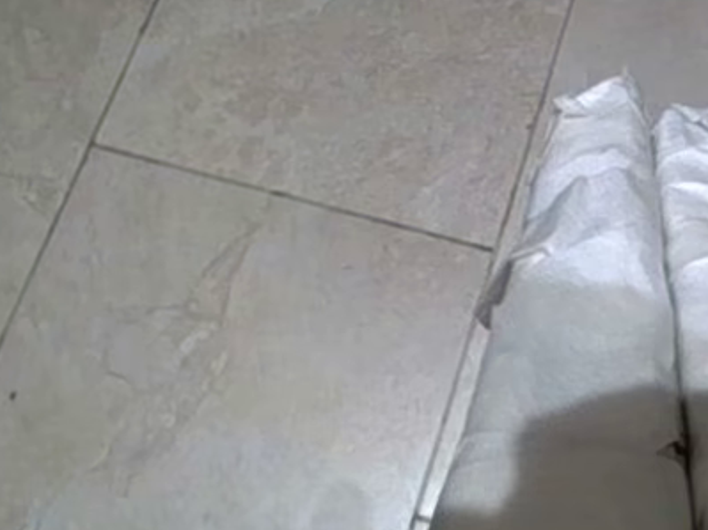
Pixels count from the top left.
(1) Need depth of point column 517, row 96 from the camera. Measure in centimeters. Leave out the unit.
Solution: 92.5
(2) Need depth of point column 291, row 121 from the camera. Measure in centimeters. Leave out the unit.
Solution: 94.8
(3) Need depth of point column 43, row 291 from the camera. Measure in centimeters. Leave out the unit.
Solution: 93.4
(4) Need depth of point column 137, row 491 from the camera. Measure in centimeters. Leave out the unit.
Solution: 87.6
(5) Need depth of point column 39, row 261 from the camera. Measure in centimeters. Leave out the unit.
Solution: 94.3
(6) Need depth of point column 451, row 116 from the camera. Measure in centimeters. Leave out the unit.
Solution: 92.8
